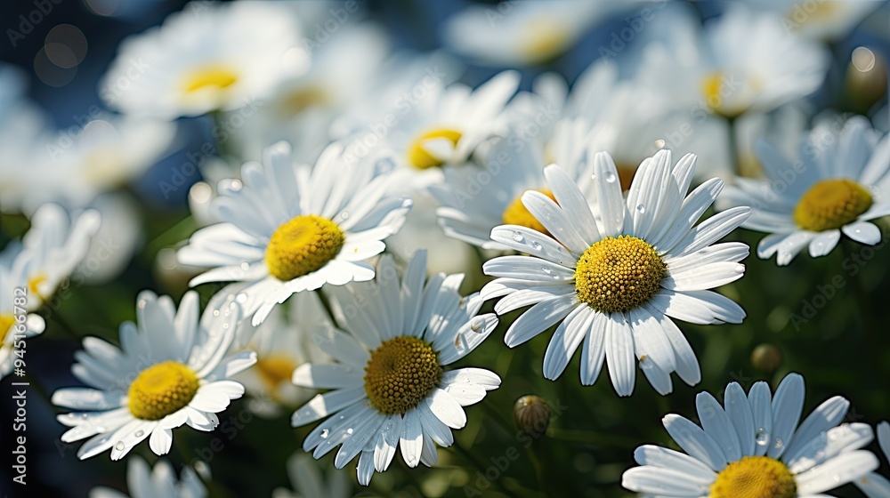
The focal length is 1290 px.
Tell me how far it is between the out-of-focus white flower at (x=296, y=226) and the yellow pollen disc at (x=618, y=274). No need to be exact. about 0.06 meters
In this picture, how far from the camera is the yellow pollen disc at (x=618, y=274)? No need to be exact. about 0.22 meters
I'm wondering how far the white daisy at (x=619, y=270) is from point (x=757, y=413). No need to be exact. about 0.03 meters
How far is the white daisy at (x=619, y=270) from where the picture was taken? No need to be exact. about 0.22 meters
